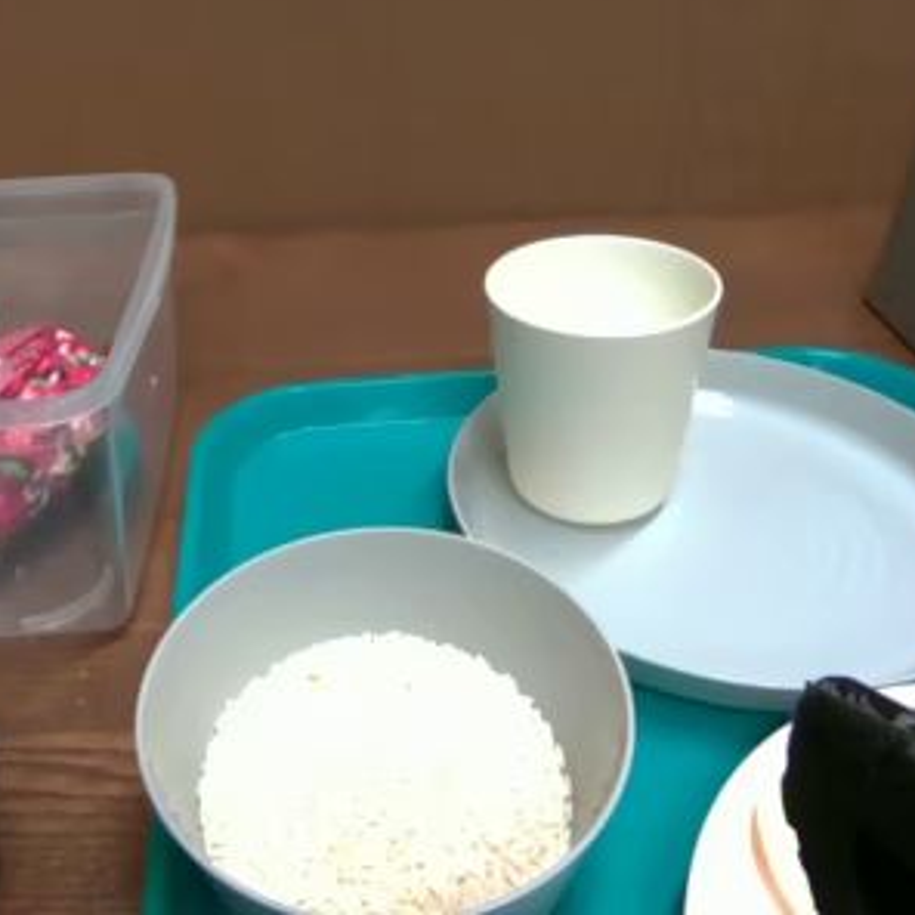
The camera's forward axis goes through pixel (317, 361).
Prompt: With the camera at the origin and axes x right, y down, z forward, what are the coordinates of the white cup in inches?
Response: (4.1, -0.9, 14.2)

